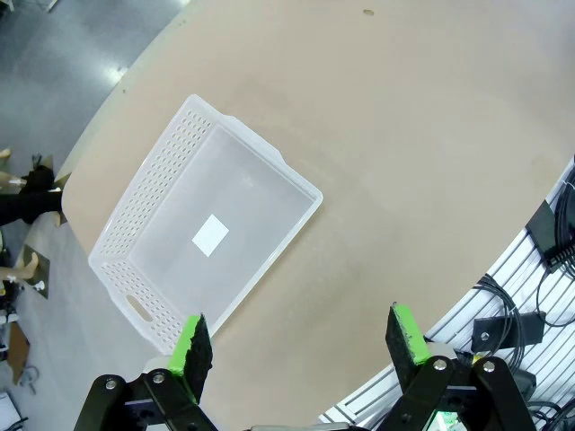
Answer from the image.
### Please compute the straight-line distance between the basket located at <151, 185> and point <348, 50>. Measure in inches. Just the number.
13.4

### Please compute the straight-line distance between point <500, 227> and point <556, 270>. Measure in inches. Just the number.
10.1

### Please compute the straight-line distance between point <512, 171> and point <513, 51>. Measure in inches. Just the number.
8.4

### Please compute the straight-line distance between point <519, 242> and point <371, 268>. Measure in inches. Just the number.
13.2

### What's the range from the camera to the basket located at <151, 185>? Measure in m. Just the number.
0.427

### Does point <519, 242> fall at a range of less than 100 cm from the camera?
Yes

